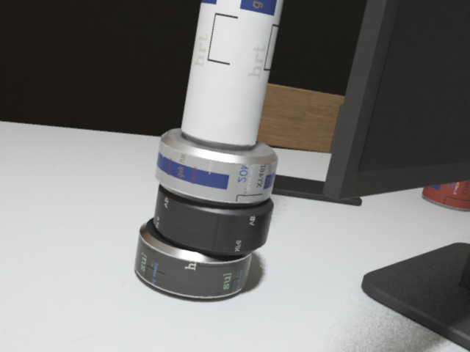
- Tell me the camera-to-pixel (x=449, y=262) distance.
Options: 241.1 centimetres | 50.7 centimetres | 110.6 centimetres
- 50.7 centimetres
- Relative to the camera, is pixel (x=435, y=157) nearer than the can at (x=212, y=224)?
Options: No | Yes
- Yes
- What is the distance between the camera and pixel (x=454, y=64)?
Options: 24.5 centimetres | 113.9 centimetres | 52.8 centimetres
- 24.5 centimetres
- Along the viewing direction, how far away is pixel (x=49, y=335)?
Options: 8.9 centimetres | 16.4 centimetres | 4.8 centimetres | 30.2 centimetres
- 30.2 centimetres
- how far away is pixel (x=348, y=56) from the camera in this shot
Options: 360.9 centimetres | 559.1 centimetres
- 360.9 centimetres
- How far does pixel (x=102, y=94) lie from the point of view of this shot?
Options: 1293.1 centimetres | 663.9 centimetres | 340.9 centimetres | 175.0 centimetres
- 340.9 centimetres
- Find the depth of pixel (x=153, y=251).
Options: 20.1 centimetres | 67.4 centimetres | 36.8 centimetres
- 36.8 centimetres
